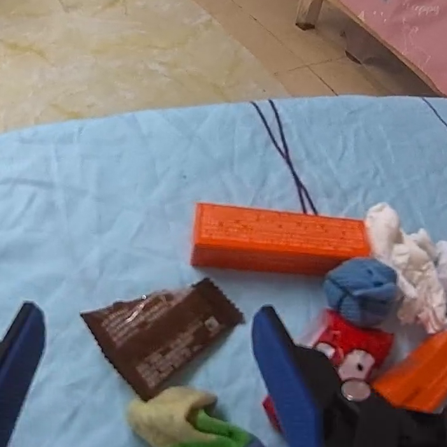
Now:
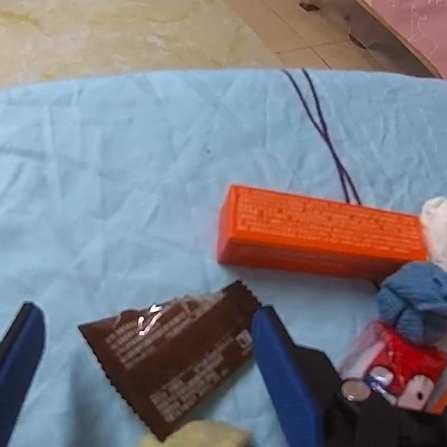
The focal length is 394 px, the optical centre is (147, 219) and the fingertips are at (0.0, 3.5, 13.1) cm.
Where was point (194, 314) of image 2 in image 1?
[169, 303]
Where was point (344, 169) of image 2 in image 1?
[302, 184]
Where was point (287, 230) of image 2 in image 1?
[242, 236]
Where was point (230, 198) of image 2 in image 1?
[196, 213]
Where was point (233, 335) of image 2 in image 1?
[202, 320]
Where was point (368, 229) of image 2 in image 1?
[314, 233]
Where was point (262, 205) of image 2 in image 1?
[221, 218]
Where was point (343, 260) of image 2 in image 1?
[294, 259]
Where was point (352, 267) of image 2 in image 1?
[302, 264]
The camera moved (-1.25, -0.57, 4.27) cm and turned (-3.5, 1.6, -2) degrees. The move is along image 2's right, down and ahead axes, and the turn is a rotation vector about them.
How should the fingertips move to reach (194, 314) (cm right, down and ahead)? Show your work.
In image 1: (169, 303)
Lens distortion: small
With the camera's turn undone = (169, 303) rotated by (3.5, -1.6, 2) degrees = (155, 279)
Shift in x = 155 - 194 = -39 px
Pixels from centre = 155 - 147 = 8 px
Depth = (focal length * move right - pixels from centre * move ahead) / shift = (394 * (-1.25) - 8 * 4.27) / (-39) = (-492.5 - 34.16) / (-39) = -526.66 / (-39) = 13.5 cm
Right of the camera = (x - centre x) * depth / focal length = (194 - 147) * 13.5 / 394 = 1.6 cm
Down from the camera = (y - centre y) * depth / focal length = (314 - 219) * 13.5 / 394 = 3.3 cm
Offset = (right, down, depth) - fingertips = (1.6, 3.3, 13.5) - (0.0, 3.5, 13.1) = (1.6, -0.2, 0.4) cm
Between the fingers? yes
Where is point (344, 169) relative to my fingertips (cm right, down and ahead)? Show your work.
In image 1: (302, 184)
Lens distortion: too large to triangulate
Estimated depth: about 18.1 cm
Right of the camera: about 10.0 cm
Down from the camera: about -2.6 cm
Offset = (right, down, depth) - fingertips = (10.0, -2.6, 18.1) - (0.0, 3.5, 13.1) = (10.0, -6.1, 5.0) cm
Between the fingers? no
